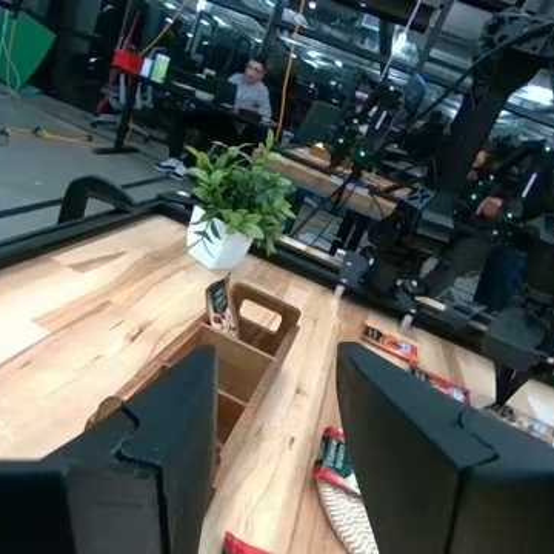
Q: Suppose you drive the end effector forward by 6 in. Would you still come up short of the wooden tray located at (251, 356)?
A: Yes.
